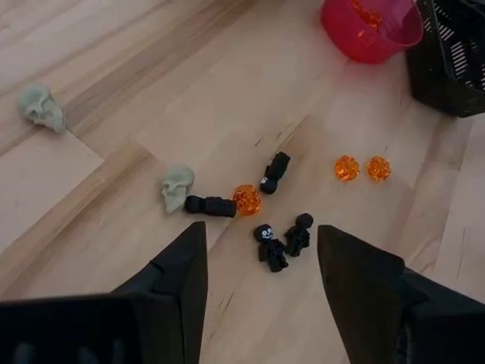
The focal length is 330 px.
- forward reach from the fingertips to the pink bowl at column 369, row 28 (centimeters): 28
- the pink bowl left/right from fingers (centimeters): right by 11
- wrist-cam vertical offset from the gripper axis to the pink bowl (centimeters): up by 9
